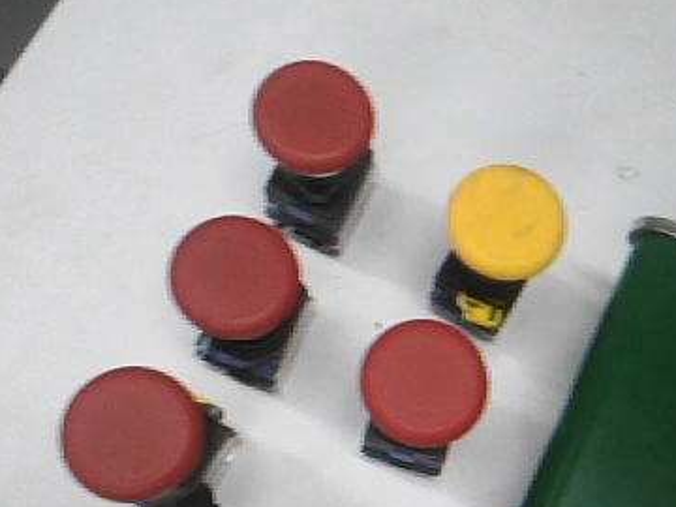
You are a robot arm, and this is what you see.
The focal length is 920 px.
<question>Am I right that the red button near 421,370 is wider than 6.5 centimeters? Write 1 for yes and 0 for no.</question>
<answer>0</answer>
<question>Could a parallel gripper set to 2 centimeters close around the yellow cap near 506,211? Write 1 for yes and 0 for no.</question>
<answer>0</answer>
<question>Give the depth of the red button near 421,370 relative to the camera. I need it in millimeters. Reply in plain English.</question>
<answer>In this image, the depth of the red button near 421,370 is roughly 268 millimeters.</answer>
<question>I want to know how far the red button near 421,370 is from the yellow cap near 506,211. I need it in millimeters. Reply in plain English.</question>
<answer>In the real scene, the red button near 421,370 and the yellow cap near 506,211 are separated by 58 millimeters, point to point.</answer>
